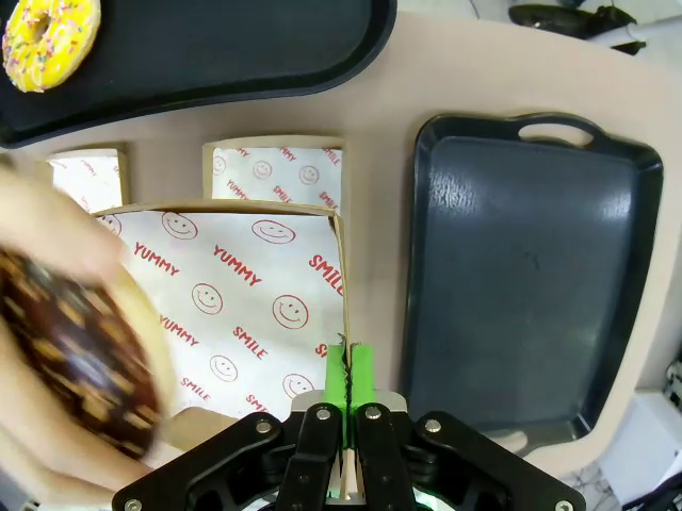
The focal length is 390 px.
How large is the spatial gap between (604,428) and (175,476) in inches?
24.13

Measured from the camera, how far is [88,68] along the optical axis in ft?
1.004

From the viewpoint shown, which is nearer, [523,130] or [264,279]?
[264,279]

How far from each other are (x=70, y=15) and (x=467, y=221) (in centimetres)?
46.7

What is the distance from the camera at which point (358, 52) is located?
0.297 metres

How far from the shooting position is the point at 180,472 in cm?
7.7

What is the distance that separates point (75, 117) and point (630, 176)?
1.999 ft

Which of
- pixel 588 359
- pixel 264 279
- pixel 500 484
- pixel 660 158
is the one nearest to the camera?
pixel 500 484

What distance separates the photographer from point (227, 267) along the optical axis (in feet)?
0.503

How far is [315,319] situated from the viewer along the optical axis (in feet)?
0.518

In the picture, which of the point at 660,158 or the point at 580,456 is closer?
the point at 660,158

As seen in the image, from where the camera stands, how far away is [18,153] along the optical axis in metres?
0.341

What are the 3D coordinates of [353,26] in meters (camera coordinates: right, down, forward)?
(0.006, -0.207, 0.292)

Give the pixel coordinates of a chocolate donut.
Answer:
[75,351]

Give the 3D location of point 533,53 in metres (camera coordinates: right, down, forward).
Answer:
(0.181, -0.204, 0.305)

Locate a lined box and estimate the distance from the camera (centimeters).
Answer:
(234, 309), 16.0 centimeters

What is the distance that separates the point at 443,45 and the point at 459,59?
20 mm

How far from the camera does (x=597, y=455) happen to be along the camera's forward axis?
47.8 cm

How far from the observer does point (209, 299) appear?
0.160 metres

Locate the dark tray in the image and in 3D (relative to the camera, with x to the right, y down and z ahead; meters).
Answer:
[522,266], at (0.182, 0.003, 0.371)
